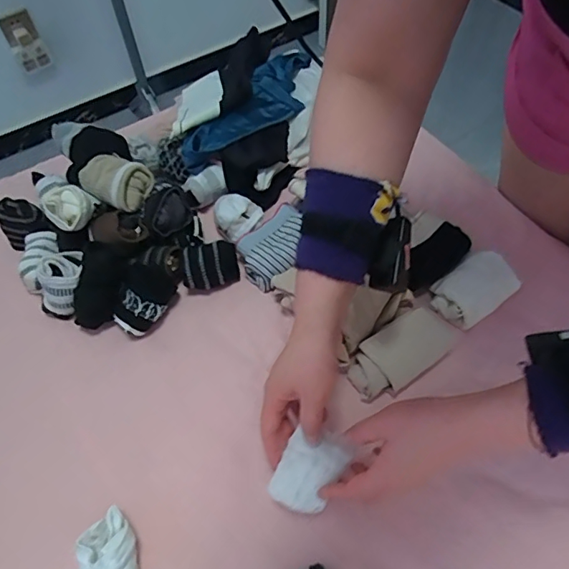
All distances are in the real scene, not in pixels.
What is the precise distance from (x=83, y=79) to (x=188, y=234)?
1.249m

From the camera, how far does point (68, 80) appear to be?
1555mm

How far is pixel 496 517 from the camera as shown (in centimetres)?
49.3

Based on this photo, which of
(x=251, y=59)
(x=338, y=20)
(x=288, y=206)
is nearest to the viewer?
(x=338, y=20)

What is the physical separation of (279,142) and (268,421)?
41.8 centimetres

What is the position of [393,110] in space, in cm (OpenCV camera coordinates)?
(8.9, -14.1, 39.8)

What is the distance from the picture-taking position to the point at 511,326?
658mm

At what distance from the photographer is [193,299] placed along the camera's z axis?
647 mm

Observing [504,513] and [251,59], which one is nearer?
[504,513]

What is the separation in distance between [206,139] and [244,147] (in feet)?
0.181

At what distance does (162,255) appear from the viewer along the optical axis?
0.627m

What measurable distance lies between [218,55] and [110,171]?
133.3 cm

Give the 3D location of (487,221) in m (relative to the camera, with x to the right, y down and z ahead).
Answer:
(0.294, -0.092, 0.709)

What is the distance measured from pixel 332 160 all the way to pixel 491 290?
0.303 meters

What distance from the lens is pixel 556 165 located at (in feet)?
2.068

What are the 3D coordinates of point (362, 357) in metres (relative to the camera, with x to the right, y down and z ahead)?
(0.090, 0.083, 0.561)

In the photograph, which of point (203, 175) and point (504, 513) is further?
point (203, 175)

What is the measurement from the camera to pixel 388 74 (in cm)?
38.2

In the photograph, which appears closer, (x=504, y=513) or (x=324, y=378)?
(x=324, y=378)

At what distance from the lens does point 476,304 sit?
591 millimetres

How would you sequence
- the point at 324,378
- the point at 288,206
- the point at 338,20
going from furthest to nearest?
1. the point at 288,206
2. the point at 324,378
3. the point at 338,20

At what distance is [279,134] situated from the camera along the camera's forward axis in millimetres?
719

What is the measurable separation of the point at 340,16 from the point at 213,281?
0.359m
